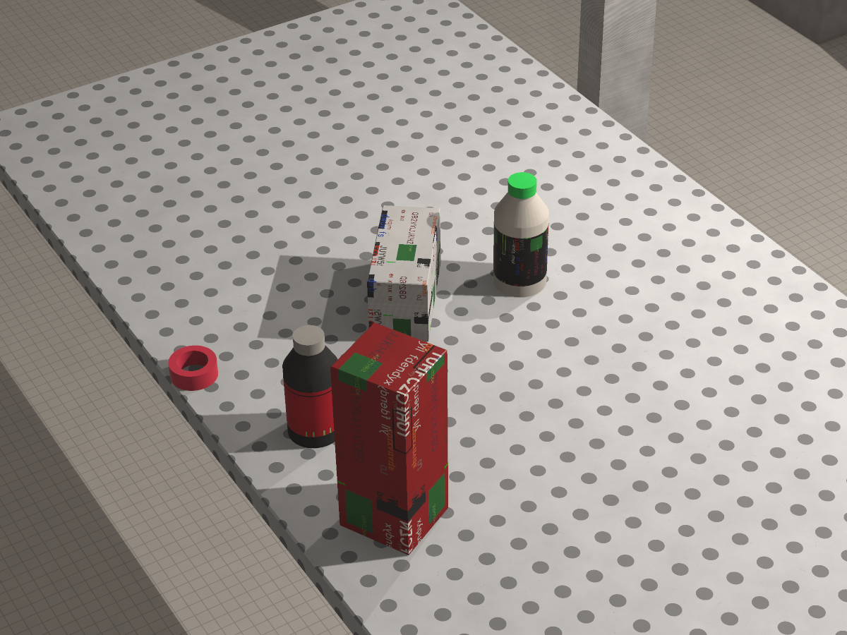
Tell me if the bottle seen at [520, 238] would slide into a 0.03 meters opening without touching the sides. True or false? false
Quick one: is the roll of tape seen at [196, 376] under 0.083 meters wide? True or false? true
